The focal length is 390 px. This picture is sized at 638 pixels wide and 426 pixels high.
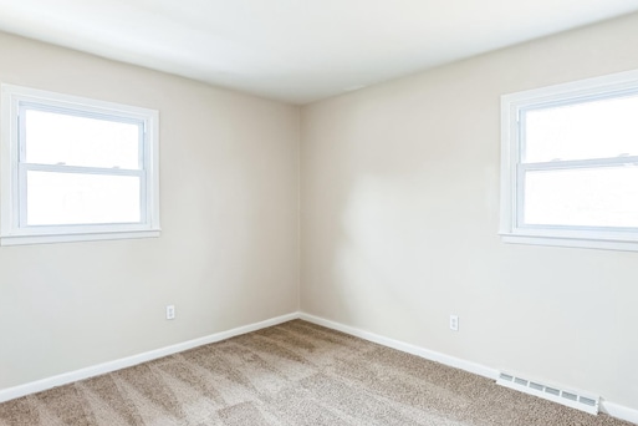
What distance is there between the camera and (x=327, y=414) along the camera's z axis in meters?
2.43

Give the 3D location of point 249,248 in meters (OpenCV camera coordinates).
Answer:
(-0.72, 0.37, 4.02)

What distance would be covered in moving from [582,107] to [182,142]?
3.12m

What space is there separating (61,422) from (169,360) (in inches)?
38.0

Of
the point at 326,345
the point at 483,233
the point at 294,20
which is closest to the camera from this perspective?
the point at 294,20

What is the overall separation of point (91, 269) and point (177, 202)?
852 millimetres

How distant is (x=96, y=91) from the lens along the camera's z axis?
3014 millimetres

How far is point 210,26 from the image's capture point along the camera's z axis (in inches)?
97.5

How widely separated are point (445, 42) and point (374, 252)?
1893 millimetres

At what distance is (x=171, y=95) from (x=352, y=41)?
170 centimetres

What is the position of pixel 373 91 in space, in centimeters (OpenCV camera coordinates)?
(52, -115, 367)

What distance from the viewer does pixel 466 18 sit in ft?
7.66

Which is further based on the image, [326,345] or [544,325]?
[326,345]

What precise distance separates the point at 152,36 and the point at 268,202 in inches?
77.1

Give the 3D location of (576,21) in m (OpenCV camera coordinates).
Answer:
(1.60, -1.18, 2.35)

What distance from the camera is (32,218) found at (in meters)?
2.78

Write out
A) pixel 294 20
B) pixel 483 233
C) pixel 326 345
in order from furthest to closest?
pixel 326 345 → pixel 483 233 → pixel 294 20

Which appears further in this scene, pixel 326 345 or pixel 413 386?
pixel 326 345

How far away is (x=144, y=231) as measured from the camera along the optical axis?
3277 mm

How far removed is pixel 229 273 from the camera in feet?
12.6

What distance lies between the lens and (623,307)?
230cm

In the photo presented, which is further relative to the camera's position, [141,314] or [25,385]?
[141,314]

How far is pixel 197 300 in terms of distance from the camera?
362cm
